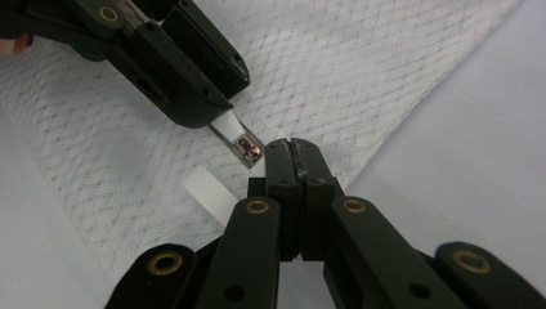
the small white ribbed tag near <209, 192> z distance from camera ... 0.091 m
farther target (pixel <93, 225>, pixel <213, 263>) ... pixel <93, 225>
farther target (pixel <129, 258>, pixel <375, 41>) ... pixel <375, 41>
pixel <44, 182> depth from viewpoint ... 0.133 m
